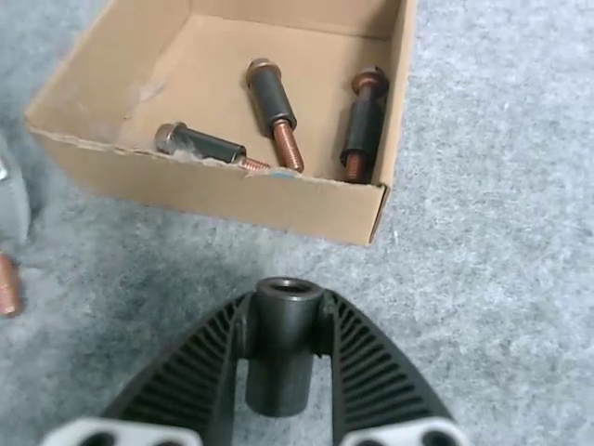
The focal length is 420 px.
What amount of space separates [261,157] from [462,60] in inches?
5.79

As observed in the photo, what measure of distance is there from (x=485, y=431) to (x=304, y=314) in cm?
9.7

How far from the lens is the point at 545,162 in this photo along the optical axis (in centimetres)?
22.7

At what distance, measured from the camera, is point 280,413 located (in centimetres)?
12.4

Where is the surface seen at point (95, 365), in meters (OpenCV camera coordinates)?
(-0.088, 0.059, 0.174)

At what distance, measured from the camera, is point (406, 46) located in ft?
0.630

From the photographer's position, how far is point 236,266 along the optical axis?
19.6 centimetres

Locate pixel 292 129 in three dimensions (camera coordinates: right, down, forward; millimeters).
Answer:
(-9, -51, 227)

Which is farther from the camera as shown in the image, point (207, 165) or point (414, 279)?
point (414, 279)

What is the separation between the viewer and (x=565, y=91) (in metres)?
0.254

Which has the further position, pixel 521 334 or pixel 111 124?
pixel 111 124

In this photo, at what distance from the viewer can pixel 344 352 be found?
101mm

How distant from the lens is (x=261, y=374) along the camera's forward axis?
12.3cm

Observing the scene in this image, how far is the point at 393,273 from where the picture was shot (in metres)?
0.195

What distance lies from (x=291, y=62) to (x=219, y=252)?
13.6cm

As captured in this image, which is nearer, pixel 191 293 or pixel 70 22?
pixel 191 293

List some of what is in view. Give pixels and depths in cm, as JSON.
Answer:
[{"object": "box", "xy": [223, 195], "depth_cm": 18.7}, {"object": "black sleeve", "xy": [280, 348], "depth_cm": 12.0}]

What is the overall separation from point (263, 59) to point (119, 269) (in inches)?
5.32
